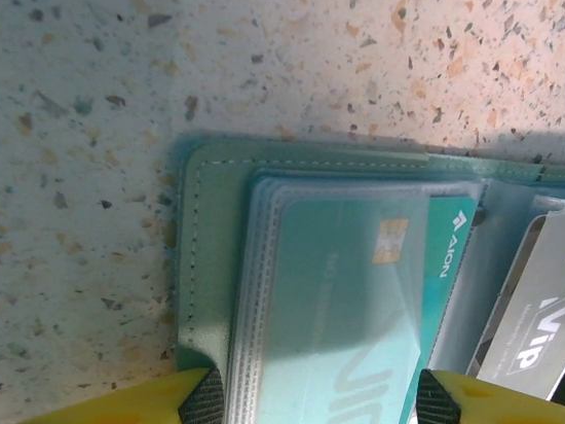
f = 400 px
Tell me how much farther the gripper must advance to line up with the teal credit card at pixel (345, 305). Approx. 0.9 centimeters.
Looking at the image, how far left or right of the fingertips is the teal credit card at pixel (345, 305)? For the teal credit card at pixel (345, 305): 0.6 centimeters to the right.
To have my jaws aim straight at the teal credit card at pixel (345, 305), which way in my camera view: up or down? I'd say up.
